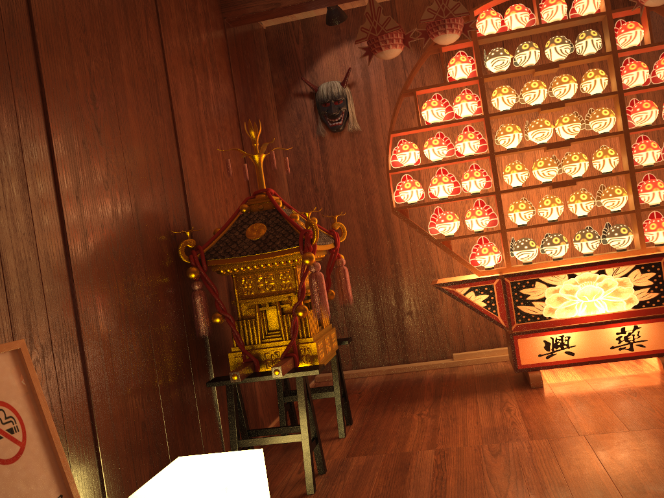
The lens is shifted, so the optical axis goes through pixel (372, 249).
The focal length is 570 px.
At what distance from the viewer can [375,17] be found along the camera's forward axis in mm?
3029

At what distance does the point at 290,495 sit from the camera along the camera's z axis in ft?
7.07

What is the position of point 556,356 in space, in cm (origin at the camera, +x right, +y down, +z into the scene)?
(100, 58, 311)

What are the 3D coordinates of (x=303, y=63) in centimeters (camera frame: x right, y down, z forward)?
(-49, -131, 404)

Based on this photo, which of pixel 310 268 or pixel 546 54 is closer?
pixel 310 268

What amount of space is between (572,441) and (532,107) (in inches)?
71.9

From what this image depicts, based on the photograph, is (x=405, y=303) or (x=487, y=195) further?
(x=405, y=303)

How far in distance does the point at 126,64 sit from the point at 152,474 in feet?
4.89

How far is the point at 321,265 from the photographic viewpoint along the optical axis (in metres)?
4.06

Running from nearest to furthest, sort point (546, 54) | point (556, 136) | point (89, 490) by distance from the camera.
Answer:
point (89, 490) → point (546, 54) → point (556, 136)

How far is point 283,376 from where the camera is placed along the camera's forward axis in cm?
220

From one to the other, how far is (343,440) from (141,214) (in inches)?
54.2

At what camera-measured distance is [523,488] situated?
6.33 ft

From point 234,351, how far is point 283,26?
102 inches

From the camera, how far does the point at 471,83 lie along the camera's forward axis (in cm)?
332

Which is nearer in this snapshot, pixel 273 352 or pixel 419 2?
pixel 273 352

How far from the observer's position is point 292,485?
7.38ft

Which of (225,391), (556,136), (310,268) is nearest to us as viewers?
(310,268)

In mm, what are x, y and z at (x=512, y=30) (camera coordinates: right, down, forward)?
(790, -1227, 3222)

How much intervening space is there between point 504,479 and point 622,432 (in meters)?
0.59

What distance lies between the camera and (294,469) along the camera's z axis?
2418mm

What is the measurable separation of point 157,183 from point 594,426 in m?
2.04

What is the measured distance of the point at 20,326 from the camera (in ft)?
4.81
